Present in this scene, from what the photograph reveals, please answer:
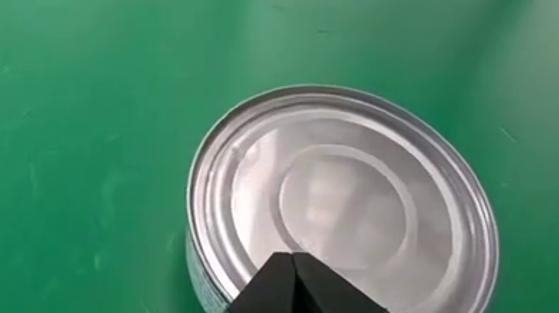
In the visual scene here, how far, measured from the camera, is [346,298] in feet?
0.26

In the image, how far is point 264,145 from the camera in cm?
14.0

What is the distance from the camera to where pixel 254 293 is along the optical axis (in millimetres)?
79

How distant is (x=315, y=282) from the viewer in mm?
85
